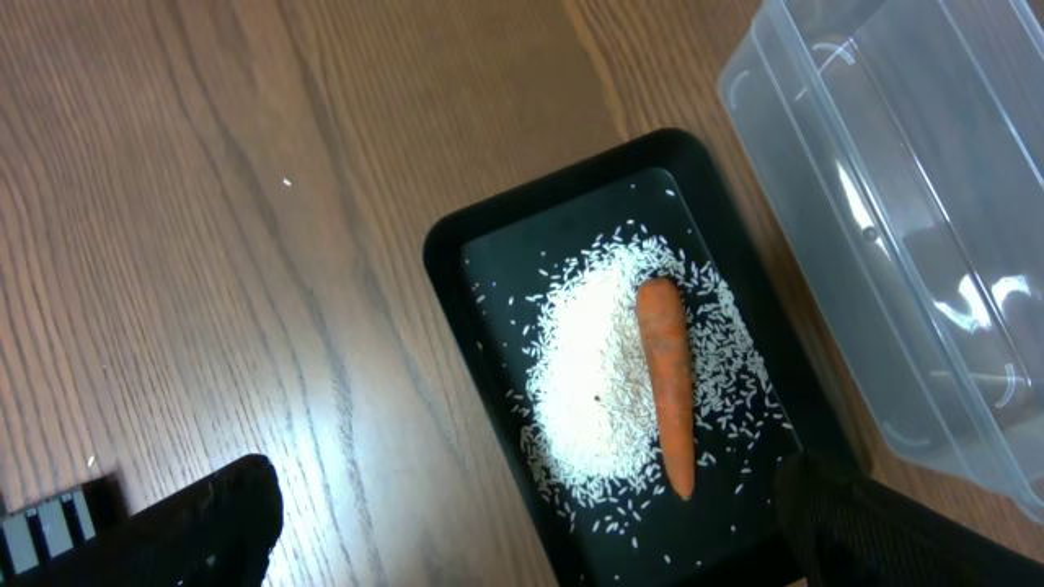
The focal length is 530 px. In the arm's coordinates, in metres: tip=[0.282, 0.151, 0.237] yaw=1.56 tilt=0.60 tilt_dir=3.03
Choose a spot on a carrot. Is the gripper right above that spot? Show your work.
Carrot: at (661, 312)
Going straight down, the gripper lands at: (495, 401)
Error right in the image ≈ 0.099 m
Error up in the image ≈ 0.056 m
Image right, in the arm's axes = (cos(yaw), sin(yaw)) = (cos(1.56), sin(1.56)) = (0.011, 1.000)
Image up, in the arm's axes = (-sin(yaw), cos(yaw)) = (-1.000, 0.011)
Move = error right · image right + error up · image up = 0.099 · (0.011, 1.000) + 0.056 · (-1.000, 0.011) = (-0.055, 0.100) m
Target = tip + move = (0.282, 0.151) + (-0.055, 0.100) = (0.227, 0.251) m
Distance to move = √((-0.055)² + 0.100²) = 0.114 m
Lined up (within 0.02 m)? 0.114 ≥ 0.02, so no
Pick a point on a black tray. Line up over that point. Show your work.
Black tray: at (527, 229)
Going straight down, the gripper lands at: (495, 401)
Error right in the image ≈ 0.019 m
Error up in the image ≈ 0.112 m
Image right, in the arm's axes = (cos(yaw), sin(yaw)) = (cos(1.56), sin(1.56)) = (0.011, 1.000)
Image up, in the arm's axes = (-sin(yaw), cos(yaw)) = (-1.000, 0.011)
Move = error right · image right + error up · image up = 0.019 · (0.011, 1.000) + 0.112 · (-1.000, 0.011) = (-0.112, 0.020) m
Target = tip + move = (0.282, 0.151) + (-0.112, 0.020) = (0.170, 0.171) m
Distance to move = √((-0.112)² + 0.020²) = 0.114 m
Lined up before moving (within 0.02 m)? 0.114 ≥ 0.02, so no
